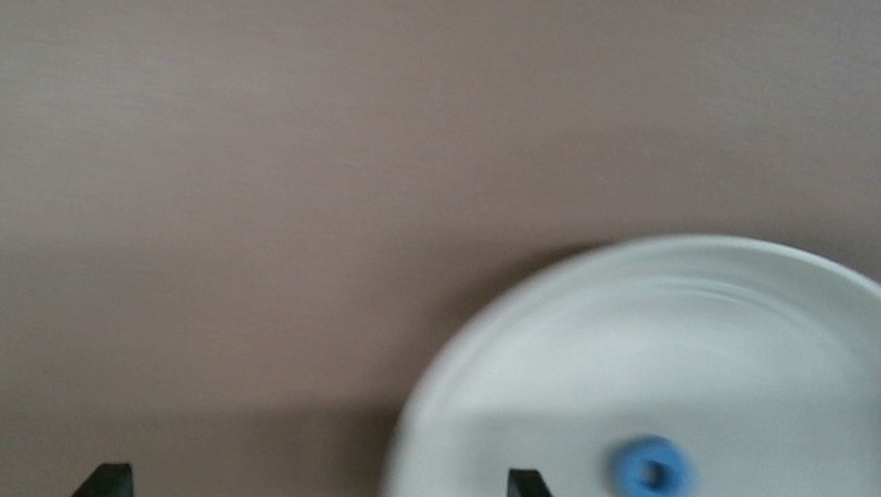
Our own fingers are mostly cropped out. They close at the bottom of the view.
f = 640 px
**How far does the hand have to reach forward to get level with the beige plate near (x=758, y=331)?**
approx. 0.053 m

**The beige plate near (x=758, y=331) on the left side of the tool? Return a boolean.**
false

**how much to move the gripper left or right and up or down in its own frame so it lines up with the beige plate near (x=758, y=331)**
right by 0.144 m, then up by 0.026 m

